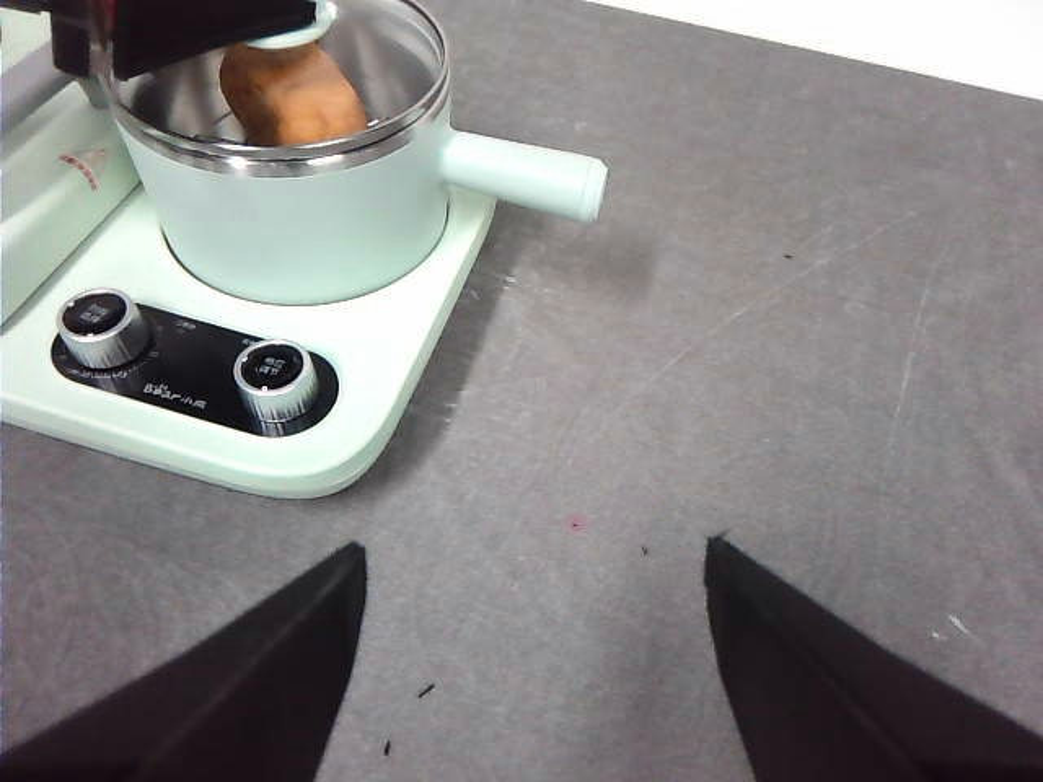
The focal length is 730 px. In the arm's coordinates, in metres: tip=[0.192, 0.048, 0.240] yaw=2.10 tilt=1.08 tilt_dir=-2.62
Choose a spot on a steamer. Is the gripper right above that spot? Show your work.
Steamer: at (286, 214)
Going straight down, the gripper lands: below the picture
Error right in the picture ≈ -0.109 m
Error up in the picture ≈ 0.211 m
Picture right, in the arm's axes = (cos(yaw), sin(yaw)) = (cos(2.10), sin(2.10)) = (-0.505, 0.863)
Picture up, in the arm's axes = (-sin(yaw), cos(yaw)) = (-0.863, -0.505)
Move = error right * picture right + error up * picture up = -0.109 * (-0.505, 0.863) + 0.211 * (-0.863, -0.505) = (-0.127, -0.201) m
Target = tip + move = (0.192, 0.048) + (-0.127, -0.201) = (0.065, -0.153) m
Length of the move = sqrt((-0.127)^2 + (-0.201)^2) = 0.238 m
Lined up (within 0.02 m)? 0.238 >= 0.02, so no
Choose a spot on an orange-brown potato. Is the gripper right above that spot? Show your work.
Orange-brown potato: at (290, 90)
Going straight down, the gripper lands: below the picture
Error right in the picture ≈ -0.115 m
Error up in the picture ≈ 0.270 m
Picture right, in the arm's axes = (cos(yaw), sin(yaw)) = (cos(2.10), sin(2.10)) = (-0.505, 0.863)
Picture up, in the arm's axes = (-sin(yaw), cos(yaw)) = (-0.863, -0.505)
Move = error right * picture right + error up * picture up = -0.115 * (-0.505, 0.863) + 0.270 * (-0.863, -0.505) = (-0.175, -0.236) m
Target = tip + move = (0.192, 0.048) + (-0.175, -0.236) = (0.017, -0.188) m
Length of the move = sqrt((-0.175)^2 + (-0.236)^2) = 0.294 m
Lined up (within 0.02 m)? 0.294 >= 0.02, so no
